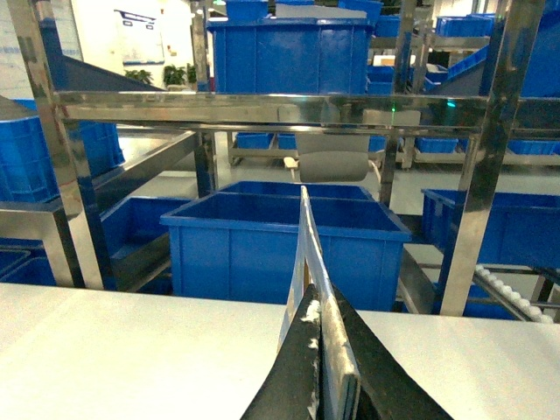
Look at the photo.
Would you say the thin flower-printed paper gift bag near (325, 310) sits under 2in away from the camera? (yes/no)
No.
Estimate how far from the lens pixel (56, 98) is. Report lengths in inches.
It's about 20.9in away.
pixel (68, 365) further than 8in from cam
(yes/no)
Yes.
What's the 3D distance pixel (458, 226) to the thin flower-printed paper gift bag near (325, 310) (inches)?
It comes to 20.1in.
